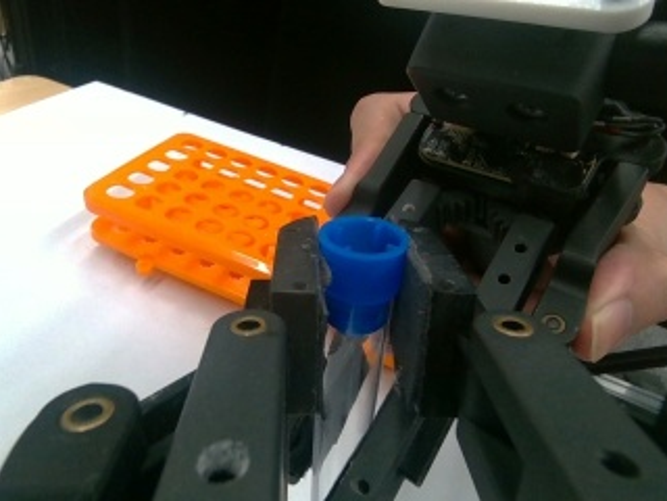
- I want to know how far the blue cap is from the camera. (Unit: centimetres) Roughly is fine.
- 11 cm.
- The blue-capped test tube or the orange rack: which one is nearer the camera?
- The blue-capped test tube.
- Not the pixel distance, the real one: how far is the blue-capped test tube seen at x=351, y=349 from the orange rack seen at x=194, y=205? (Unit: centimetres) Roughly is fine.
- 23 cm.
- Is the blue cap's width under 3 cm? Reply YES or NO.
- YES.
